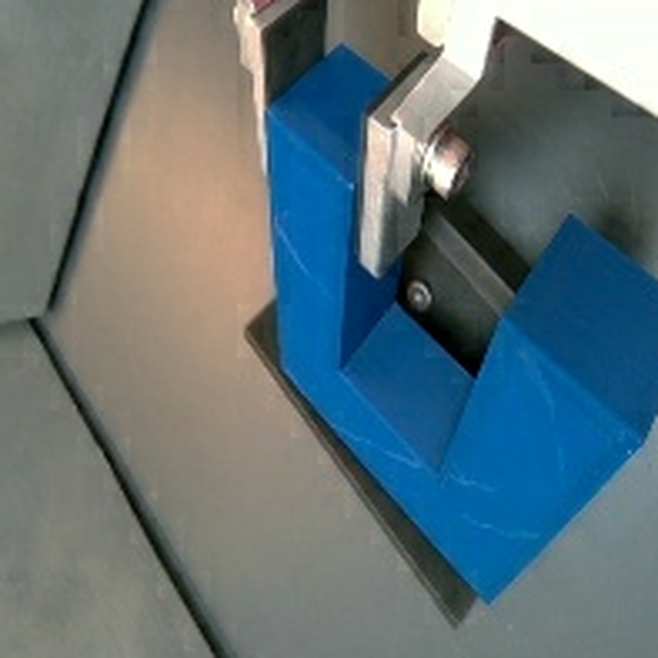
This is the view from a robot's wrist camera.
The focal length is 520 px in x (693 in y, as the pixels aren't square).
Q: Which one is closer to the lens, the spot at pixel column 111, row 342 or the spot at pixel column 318, row 609, in this image?
a. the spot at pixel column 318, row 609 b. the spot at pixel column 111, row 342
A: a
Q: What's the z-distance of the spot at pixel column 185, row 375 from the camera?
a. 11.6 inches b. 6.4 inches
A: a
Q: How far back from the spot at pixel column 455, row 375 is the spot at pixel column 208, row 539 along the optical axis?
a. 7.2 inches b. 15.8 inches c. 4.9 inches d. 10.7 inches
A: c
Q: Compute the depth of the spot at pixel column 71, row 649 in camera coordinates.
a. 11.5 inches b. 24.0 inches c. 50.0 inches
A: a
Q: Checking: how far is the spot at pixel column 131, row 165 from my camera right now?
a. 3.7 inches b. 11.7 inches c. 8.0 inches d. 5.4 inches
A: b
